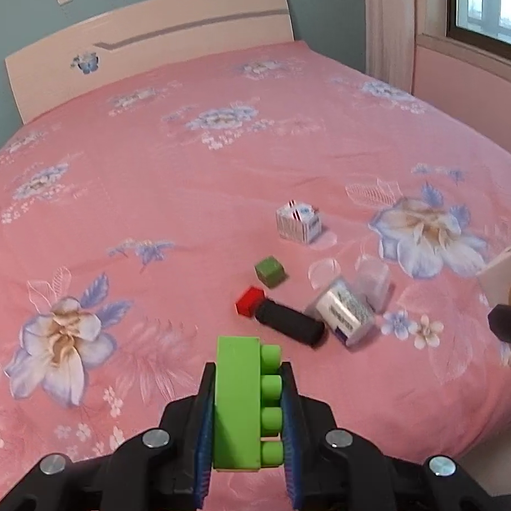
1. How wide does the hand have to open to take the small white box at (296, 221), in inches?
My estimate is 3 in.
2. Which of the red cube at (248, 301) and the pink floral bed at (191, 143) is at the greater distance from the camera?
The pink floral bed is more distant.
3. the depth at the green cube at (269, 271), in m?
0.47 m from the camera.
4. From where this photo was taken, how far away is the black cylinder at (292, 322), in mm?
Roughly 403 mm.
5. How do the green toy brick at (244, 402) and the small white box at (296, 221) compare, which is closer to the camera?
Should be the green toy brick.
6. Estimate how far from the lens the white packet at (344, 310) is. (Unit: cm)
Its depth is about 37 cm.
